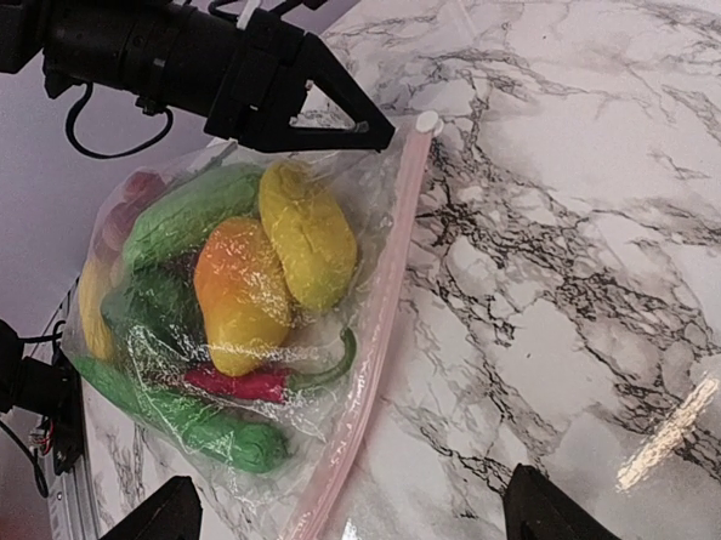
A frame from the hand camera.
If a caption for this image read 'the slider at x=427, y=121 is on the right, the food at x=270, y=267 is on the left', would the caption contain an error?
no

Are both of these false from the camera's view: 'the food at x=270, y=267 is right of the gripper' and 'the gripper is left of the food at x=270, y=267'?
yes

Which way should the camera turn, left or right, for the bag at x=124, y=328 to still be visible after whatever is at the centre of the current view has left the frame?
left

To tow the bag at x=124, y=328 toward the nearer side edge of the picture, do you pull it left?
yes

